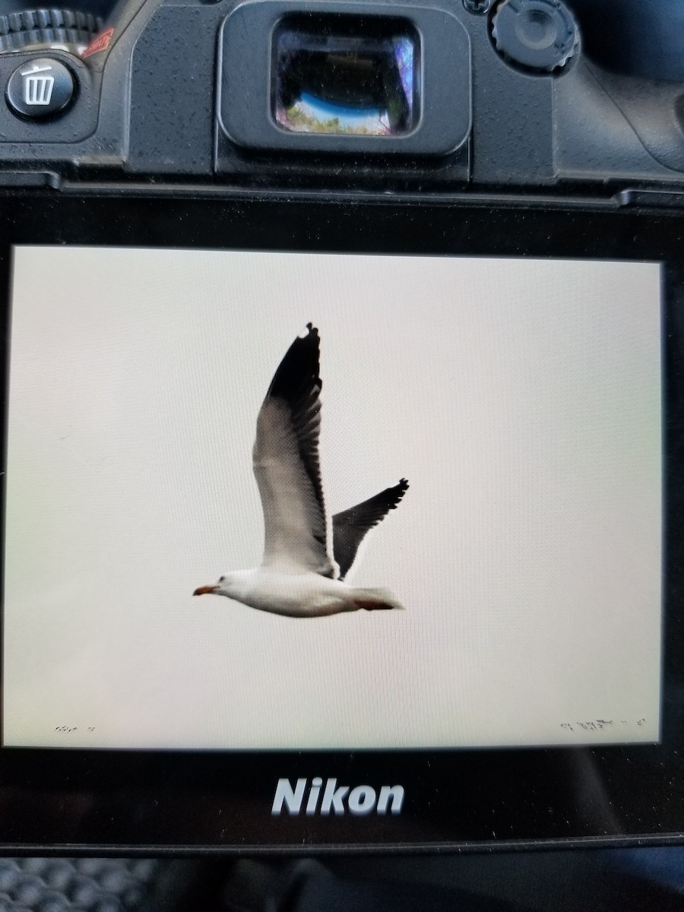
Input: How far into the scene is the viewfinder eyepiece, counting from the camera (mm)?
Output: Estimated at 114 mm.
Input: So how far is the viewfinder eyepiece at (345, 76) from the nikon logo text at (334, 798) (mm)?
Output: approx 75 mm
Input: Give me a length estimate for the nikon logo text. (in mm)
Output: 13 mm or so.
